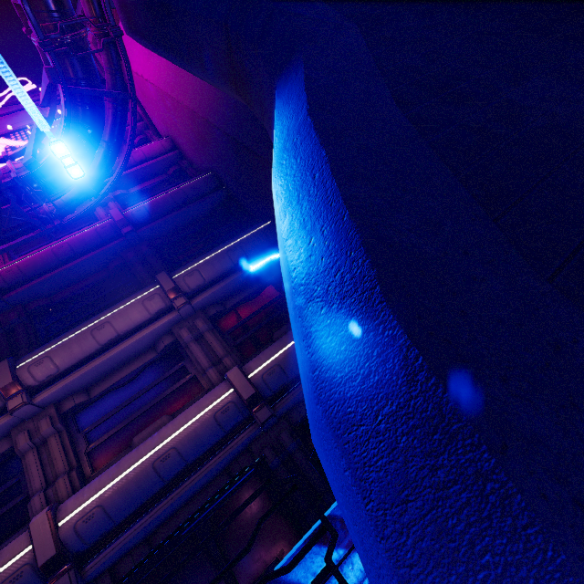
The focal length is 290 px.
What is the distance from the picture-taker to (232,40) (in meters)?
4.16

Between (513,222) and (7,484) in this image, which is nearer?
(513,222)

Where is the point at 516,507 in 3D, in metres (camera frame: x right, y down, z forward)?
(0.51, 0.49, 0.66)

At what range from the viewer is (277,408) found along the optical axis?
26.0ft

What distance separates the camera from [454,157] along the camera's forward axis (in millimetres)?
1978

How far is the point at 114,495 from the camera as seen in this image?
21.8 feet

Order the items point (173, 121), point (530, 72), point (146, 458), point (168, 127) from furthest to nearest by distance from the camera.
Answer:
1. point (168, 127)
2. point (173, 121)
3. point (146, 458)
4. point (530, 72)

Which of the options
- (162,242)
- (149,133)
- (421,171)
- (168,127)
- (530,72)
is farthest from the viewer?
(149,133)

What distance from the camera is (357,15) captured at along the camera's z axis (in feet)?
13.3

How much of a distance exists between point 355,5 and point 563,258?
16.7 feet

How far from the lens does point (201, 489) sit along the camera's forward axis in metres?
7.56

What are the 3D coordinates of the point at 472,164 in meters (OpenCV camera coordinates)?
(1.19, -0.84, 1.92)

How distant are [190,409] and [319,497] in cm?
398

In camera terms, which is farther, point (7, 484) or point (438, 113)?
point (7, 484)

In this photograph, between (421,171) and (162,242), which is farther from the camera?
(162,242)

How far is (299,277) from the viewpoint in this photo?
138 centimetres

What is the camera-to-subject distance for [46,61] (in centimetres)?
1049

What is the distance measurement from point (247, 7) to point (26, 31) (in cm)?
1140

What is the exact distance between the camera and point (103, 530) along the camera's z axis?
21.3 ft

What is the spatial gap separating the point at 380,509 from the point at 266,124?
170 inches

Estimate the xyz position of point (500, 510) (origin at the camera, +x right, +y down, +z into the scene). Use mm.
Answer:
(482, 505, 675)

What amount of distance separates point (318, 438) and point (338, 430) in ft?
1.50

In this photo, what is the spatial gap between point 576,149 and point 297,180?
6.40 ft
